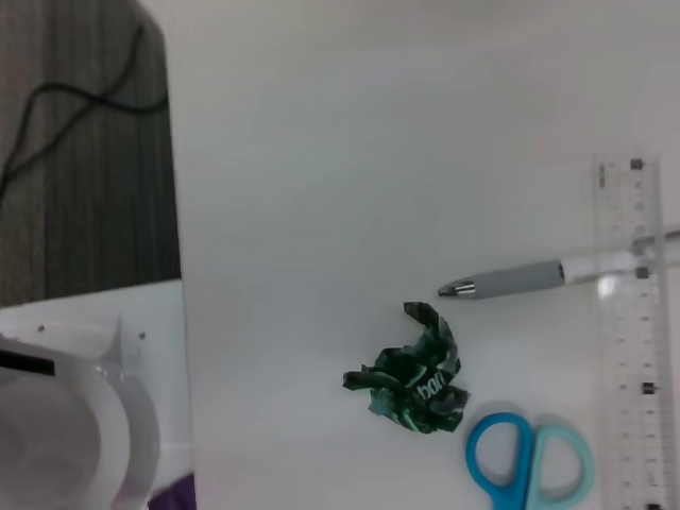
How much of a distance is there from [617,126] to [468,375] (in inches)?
5.58

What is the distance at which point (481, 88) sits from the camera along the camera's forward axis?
0.328 meters

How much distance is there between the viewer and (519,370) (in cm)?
28.7

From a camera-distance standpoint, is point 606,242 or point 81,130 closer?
point 606,242

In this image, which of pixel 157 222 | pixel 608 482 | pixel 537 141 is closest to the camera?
pixel 608 482

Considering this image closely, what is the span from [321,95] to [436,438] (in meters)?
0.180

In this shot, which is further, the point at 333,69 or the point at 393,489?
the point at 333,69

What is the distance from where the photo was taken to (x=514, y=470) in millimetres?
277

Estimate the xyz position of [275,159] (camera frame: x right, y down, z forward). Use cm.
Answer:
(-3.6, -4.9, 32.8)

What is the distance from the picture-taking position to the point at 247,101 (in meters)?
0.339

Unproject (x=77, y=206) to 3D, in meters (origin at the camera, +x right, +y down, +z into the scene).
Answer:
(-0.484, -0.090, 1.164)

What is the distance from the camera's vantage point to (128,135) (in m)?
1.192

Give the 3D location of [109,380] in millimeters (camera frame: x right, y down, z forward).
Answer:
(-271, 142, 742)

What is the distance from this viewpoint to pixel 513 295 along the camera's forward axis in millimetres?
296

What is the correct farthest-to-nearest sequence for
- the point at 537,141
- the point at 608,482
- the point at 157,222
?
the point at 157,222 → the point at 537,141 → the point at 608,482

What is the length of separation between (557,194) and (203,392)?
0.190 m

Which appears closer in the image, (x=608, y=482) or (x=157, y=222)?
(x=608, y=482)

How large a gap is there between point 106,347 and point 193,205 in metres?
0.533

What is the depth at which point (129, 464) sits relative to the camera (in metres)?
0.706

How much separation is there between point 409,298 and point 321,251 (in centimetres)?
4.8

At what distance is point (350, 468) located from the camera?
0.283m

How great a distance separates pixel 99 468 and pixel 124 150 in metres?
0.676

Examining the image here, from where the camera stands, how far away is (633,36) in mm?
328
